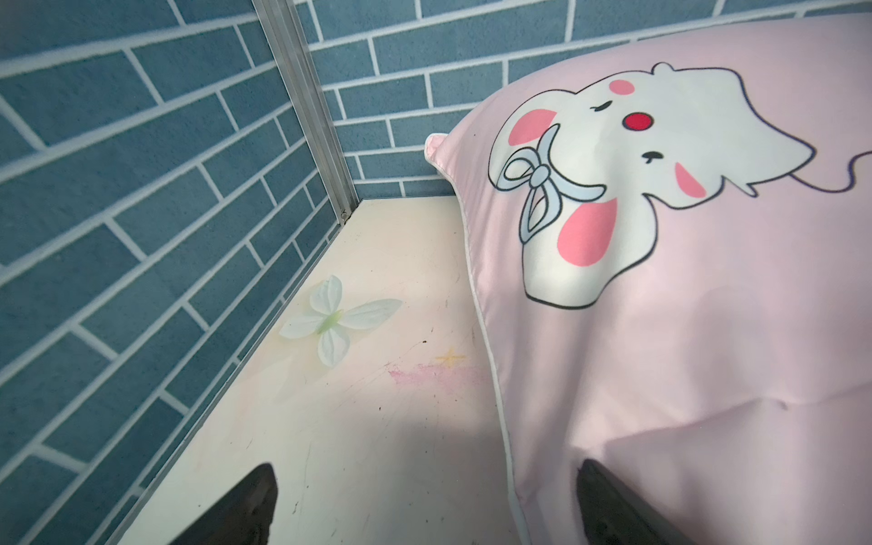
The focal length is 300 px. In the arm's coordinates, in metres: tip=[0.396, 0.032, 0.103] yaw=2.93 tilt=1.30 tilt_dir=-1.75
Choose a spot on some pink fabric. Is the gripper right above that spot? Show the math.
Pink fabric: pixel (682, 362)
Going straight down, the gripper lands at: (457, 541)
Gap right in the image ≈ 0.077 m
Gap up in the image ≈ 0.014 m
Image right, in the arm's axes = (cos(yaw), sin(yaw)) = (cos(2.93), sin(2.93)) = (-0.978, 0.210)
Image up, in the arm's axes = (-sin(yaw), cos(yaw)) = (-0.210, -0.978)
Move = gap right × image right + gap up × image up = 0.077 × (-0.978, 0.210) + 0.014 × (-0.210, -0.978) = (-0.078, 0.002) m
Goal = tip + move = (0.396, 0.032) + (-0.078, 0.002) = (0.318, 0.034) m
Length of the move = √((-0.078)² + 0.002²) = 0.078 m
Lined up (within 0.02 m)? 0.078 ≥ 0.02, so no
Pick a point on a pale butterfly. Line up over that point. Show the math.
Pale butterfly: pixel (325, 320)
Going straight down, the gripper lands at: (457, 541)
Gap right in the image ≈ -0.122 m
Gap up in the image ≈ 0.172 m
Image right, in the arm's axes = (cos(yaw), sin(yaw)) = (cos(2.93), sin(2.93)) = (-0.978, 0.210)
Image up, in the arm's axes = (-sin(yaw), cos(yaw)) = (-0.210, -0.978)
Move = gap right × image right + gap up × image up = -0.122 × (-0.978, 0.210) + 0.172 × (-0.210, -0.978) = (0.083, -0.194) m
Goal = tip + move = (0.396, 0.032) + (0.083, -0.194) = (0.479, -0.162) m
Length of the move = √(0.083² + (-0.194)²) = 0.211 m
Already lined up (within 0.02 m)? 0.211 ≥ 0.02, so no
